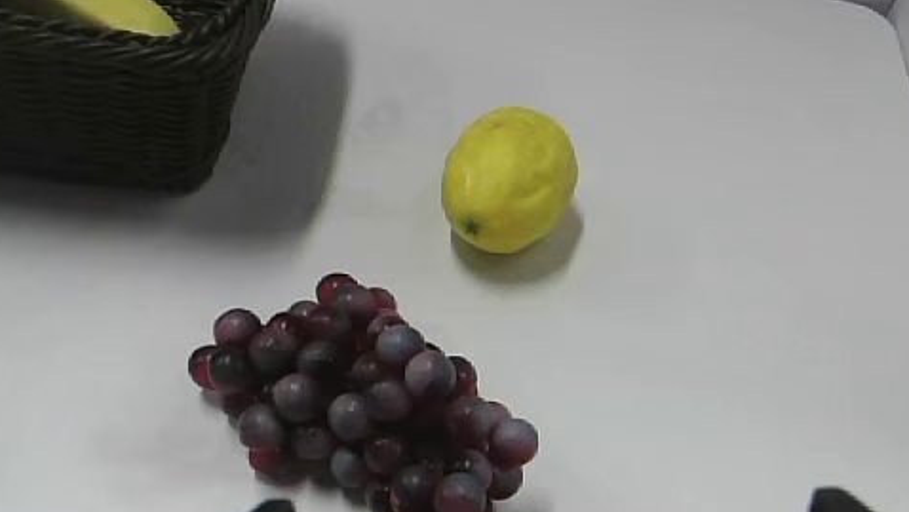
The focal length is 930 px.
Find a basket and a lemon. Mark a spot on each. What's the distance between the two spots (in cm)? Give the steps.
Basket: at (97, 88), depth ≈ 36.2 cm
Lemon: at (512, 181), depth ≈ 39.8 cm
Difference in the image plane ≈ 15.9 cm
Depth difference = 39.8 - 36.2 = 3.6 cm
Total distance = √(difference in the image plane² + depth difference²) = √(15.9² + 3.6²) = 16.3 cm
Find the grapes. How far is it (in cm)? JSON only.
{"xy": [432, 478], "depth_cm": 31.1}
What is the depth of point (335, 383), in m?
0.331
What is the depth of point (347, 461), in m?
0.330
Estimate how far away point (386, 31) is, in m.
0.529
